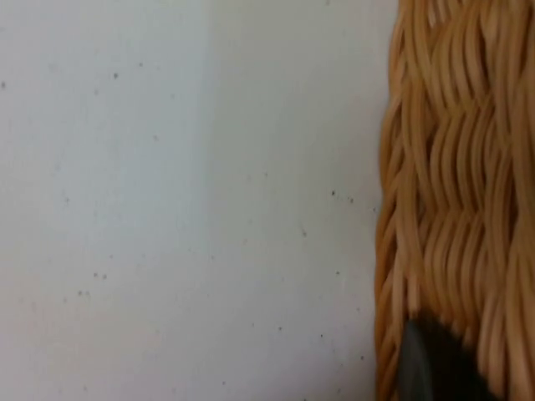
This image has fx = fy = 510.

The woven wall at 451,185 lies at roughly 0.105 meters from the camera.
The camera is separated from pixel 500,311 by 0.091 meters.
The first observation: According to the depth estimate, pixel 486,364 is 0.092 meters from the camera.
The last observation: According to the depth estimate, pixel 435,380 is 0.087 meters from the camera.
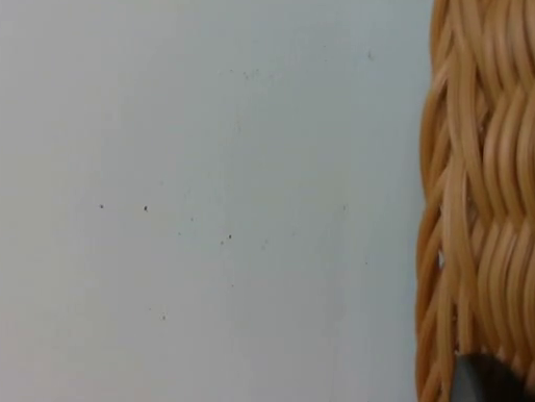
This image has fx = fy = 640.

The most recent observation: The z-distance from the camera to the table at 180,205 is 0.225 meters.
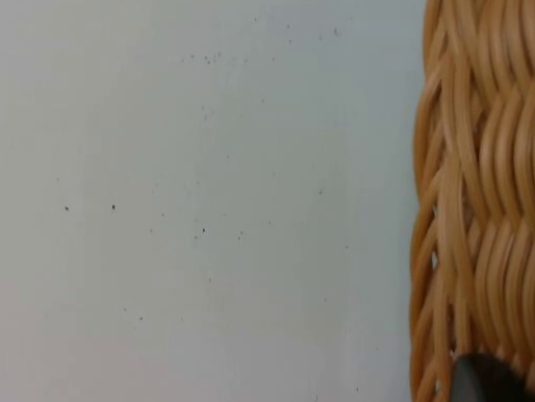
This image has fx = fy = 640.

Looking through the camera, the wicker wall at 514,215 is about 0.111 meters away.
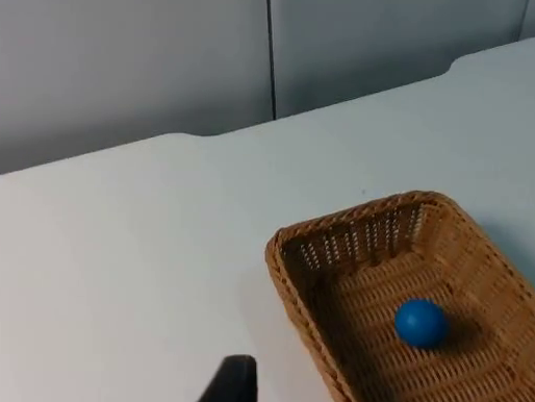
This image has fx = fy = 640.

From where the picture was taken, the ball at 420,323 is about 0.532 meters away.
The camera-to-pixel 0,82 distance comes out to 0.743 meters.
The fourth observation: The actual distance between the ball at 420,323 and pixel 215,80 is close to 0.443 meters.
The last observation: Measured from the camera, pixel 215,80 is 0.834 meters away.
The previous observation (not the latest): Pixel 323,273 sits 0.251 meters from the camera.
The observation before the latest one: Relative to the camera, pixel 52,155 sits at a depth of 0.207 meters.
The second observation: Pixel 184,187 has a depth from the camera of 0.226 meters.
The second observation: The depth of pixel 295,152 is 0.245 meters.
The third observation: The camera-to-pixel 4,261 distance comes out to 0.200 meters.
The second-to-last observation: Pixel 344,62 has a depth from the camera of 0.258 meters.
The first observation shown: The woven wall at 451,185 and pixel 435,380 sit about 0.039 meters from each other.
